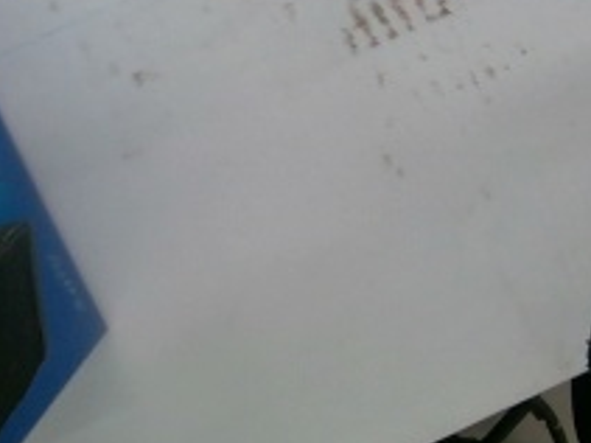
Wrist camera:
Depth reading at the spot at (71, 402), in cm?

33.3 centimeters

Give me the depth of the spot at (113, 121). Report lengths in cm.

32.2 centimeters

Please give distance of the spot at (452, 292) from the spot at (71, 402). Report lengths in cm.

22.4 centimeters

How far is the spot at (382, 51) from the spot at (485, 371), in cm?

19.3 centimeters

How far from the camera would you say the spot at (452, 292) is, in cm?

35.6 centimeters

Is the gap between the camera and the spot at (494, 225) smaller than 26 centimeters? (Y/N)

N

